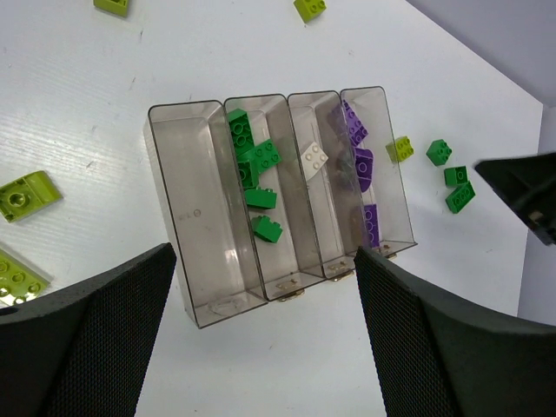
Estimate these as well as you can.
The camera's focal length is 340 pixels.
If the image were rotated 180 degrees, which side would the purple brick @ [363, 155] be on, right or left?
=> Left
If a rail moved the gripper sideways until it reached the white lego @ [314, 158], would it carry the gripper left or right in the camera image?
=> Right
